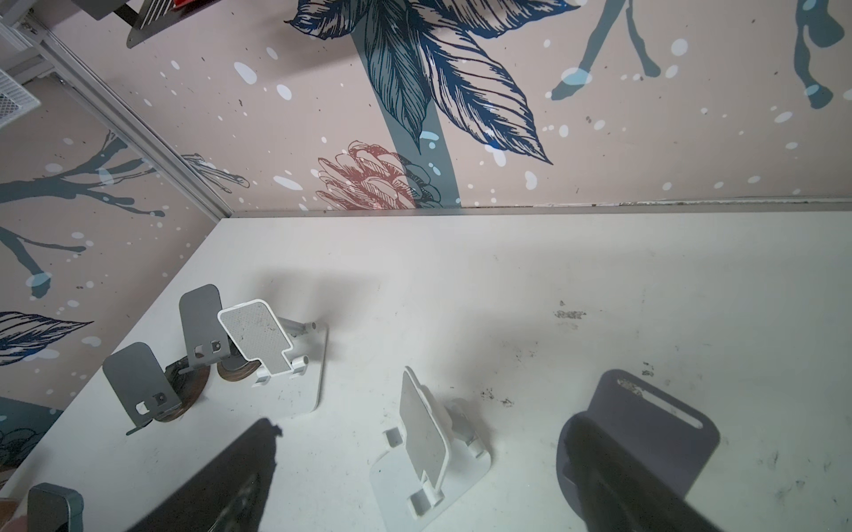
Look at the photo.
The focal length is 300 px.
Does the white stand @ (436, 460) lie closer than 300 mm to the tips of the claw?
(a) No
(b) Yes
(b) Yes
